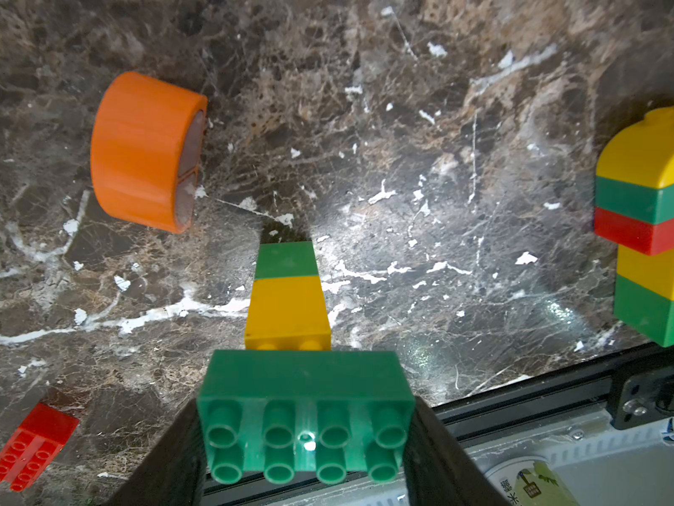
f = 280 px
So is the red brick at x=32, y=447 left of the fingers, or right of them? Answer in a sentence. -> In this image, the red brick at x=32, y=447 sits on the gripper's left.
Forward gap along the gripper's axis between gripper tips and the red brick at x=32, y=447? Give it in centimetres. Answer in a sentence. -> Projected onto the approach axis, the distance from the fingertips to the red brick at x=32, y=447 comes to 5.9 centimetres.
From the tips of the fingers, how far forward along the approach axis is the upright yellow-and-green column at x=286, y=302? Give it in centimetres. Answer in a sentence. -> Depth-wise, along the approach, the upright yellow-and-green column at x=286, y=302 lies in front of the fingers by 3.6 centimetres.
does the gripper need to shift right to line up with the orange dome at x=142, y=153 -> no
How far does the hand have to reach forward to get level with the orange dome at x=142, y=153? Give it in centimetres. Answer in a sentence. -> Moving straight along its axis, the tool tip reaches the level of the orange dome at x=142, y=153 after 5.2 centimetres.
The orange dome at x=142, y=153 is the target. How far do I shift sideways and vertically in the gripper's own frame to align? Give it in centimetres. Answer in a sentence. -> The in-plane displacement from the gripper axis to the orange dome at x=142, y=153 amounts to 6.2 centimetres left and 7.1 centimetres up.
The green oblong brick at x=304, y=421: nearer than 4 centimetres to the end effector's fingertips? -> yes
